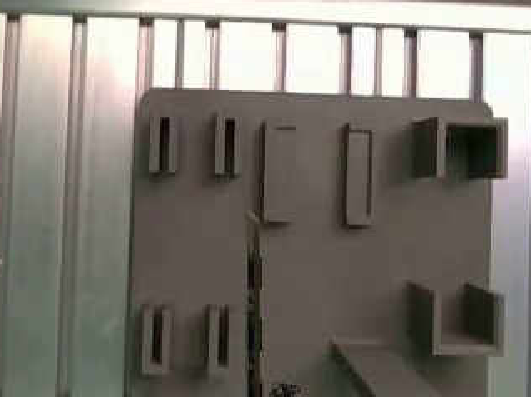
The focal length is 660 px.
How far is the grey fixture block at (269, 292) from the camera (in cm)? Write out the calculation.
Actual size ≈ 20.3 cm
Endpoints: (131, 288), (501, 300)
Apparent size = √((501 − 131)² + (300 − 288)²) = 370 px
Depth = focal length × actual size ÷ apparent size = 660 × 20.3 ÷ 370 = 36.2 cm
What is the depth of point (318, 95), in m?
0.39
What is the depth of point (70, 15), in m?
0.39
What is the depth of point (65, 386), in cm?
38.4
